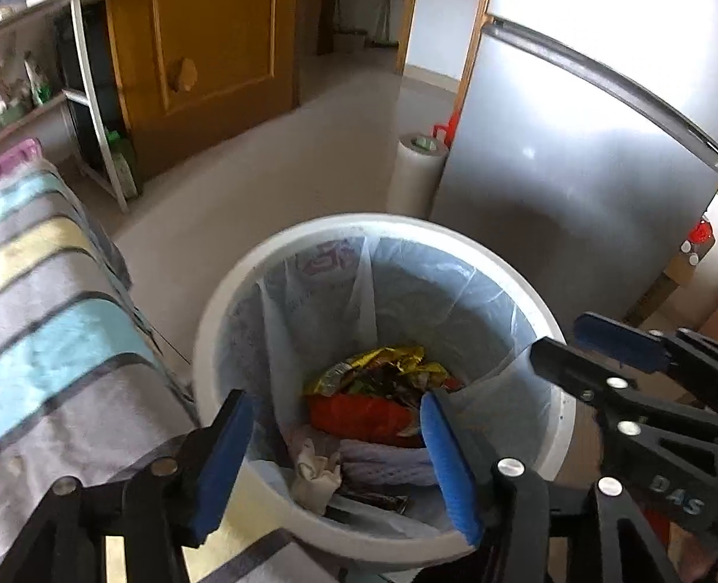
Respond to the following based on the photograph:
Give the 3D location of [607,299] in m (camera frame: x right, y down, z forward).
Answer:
(0.494, 0.012, 0.593)

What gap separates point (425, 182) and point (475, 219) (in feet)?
0.730

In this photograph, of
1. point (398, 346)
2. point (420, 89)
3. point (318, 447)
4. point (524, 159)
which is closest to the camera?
point (318, 447)

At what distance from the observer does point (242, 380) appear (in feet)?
0.771

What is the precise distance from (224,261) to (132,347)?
29.29 inches

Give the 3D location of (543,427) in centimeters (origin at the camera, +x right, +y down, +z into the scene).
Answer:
(11.8, 8.4, 19.6)

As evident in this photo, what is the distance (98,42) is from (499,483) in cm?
123.4

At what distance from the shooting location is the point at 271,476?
0.171m

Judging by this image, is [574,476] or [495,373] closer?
[495,373]

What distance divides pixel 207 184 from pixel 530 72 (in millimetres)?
962

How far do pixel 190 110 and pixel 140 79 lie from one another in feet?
0.790

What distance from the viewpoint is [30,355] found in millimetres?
122

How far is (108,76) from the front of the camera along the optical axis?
730 millimetres

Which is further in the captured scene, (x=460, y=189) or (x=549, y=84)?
(x=460, y=189)

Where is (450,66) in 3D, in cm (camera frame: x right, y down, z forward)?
(61.1, -144.8, 194.5)

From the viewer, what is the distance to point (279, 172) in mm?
1128

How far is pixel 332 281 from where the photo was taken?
300mm

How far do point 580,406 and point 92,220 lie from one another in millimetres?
996

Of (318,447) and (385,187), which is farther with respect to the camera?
(385,187)

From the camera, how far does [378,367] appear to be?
1.123ft

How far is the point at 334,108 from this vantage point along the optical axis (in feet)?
5.119

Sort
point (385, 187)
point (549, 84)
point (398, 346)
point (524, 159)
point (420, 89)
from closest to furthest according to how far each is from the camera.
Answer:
point (398, 346)
point (549, 84)
point (524, 159)
point (385, 187)
point (420, 89)

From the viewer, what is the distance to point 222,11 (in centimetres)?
86.3
